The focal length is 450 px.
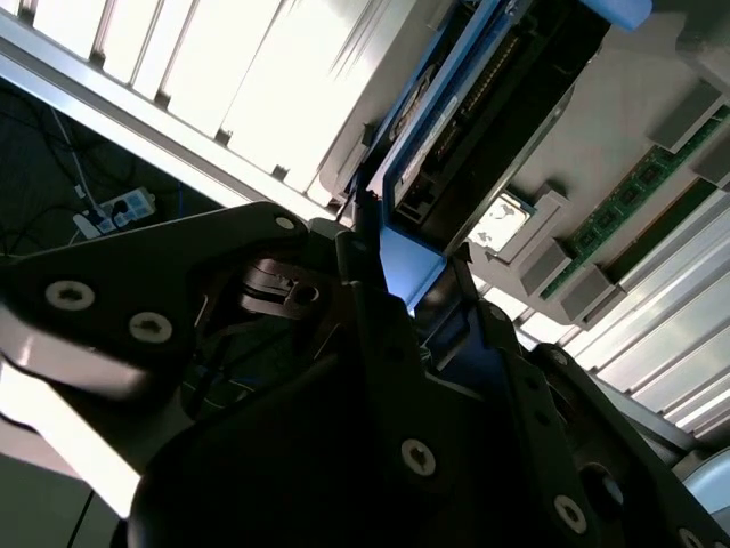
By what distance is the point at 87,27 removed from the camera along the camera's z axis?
246 mm

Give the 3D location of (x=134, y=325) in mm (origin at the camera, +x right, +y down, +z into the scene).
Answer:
(-34, 8, 66)

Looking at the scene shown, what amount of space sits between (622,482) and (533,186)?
20.6 cm

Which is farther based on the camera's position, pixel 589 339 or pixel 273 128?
pixel 589 339

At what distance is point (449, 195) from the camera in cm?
12.6

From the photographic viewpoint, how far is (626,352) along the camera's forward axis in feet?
1.108

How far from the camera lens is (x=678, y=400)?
36.2cm

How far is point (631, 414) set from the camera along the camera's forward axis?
1.223 ft

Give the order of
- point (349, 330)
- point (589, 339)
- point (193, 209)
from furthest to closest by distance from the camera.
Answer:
1. point (193, 209)
2. point (589, 339)
3. point (349, 330)

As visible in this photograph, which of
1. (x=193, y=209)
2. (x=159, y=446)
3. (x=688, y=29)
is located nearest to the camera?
(x=159, y=446)

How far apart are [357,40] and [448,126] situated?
0.490 ft

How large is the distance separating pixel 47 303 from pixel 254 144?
227mm

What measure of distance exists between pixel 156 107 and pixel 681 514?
29.4 cm

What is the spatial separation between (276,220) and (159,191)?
1192 millimetres

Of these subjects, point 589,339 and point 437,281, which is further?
point 589,339

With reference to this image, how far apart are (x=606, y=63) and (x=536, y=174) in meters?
0.065

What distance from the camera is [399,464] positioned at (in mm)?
62

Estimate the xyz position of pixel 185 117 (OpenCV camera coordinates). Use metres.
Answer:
(-0.106, -0.092, 0.268)

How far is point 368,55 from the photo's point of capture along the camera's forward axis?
9.66 inches

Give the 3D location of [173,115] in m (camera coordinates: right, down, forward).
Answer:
(-0.114, -0.093, 0.269)

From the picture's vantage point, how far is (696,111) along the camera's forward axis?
22.9 centimetres

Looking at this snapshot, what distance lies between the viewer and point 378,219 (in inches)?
5.26
